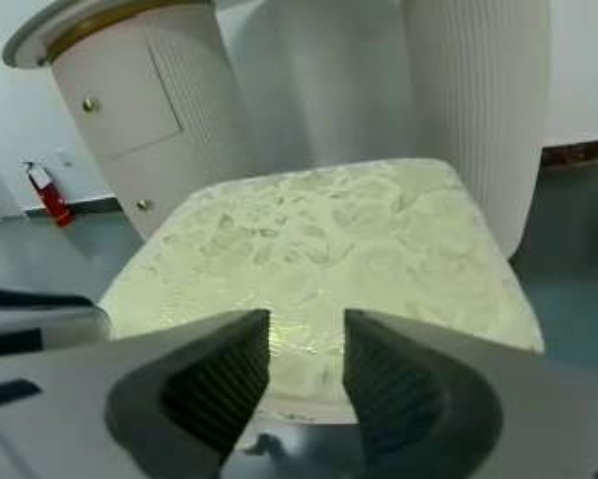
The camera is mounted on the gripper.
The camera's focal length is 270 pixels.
Depth to the spot at pixel (397, 109), please. Use a full sentence. The picture puts the spot at pixel (397, 109) at a depth of 767 millimeters.
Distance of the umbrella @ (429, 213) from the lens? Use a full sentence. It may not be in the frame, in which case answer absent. absent
Give the pixel coordinates of a dressing table. It may not be in the frame, in which case answer absent. (481, 52)
